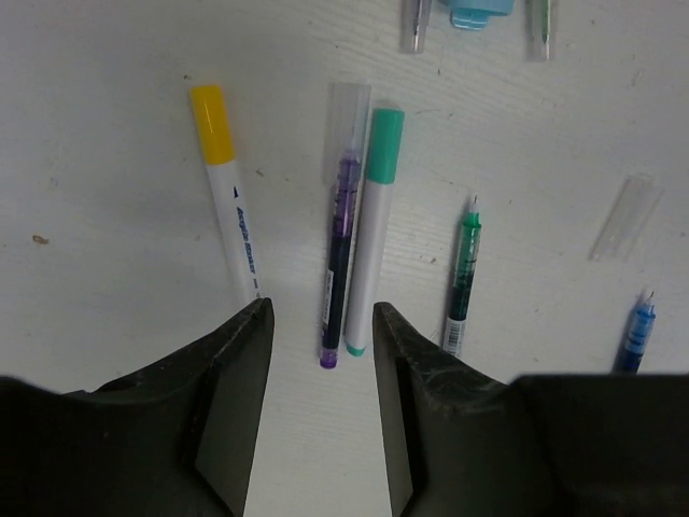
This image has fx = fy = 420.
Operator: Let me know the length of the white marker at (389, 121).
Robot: around 121mm
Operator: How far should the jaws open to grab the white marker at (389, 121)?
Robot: around 12mm
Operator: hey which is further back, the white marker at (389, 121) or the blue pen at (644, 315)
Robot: the blue pen
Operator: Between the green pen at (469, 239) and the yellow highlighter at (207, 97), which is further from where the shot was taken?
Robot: the green pen
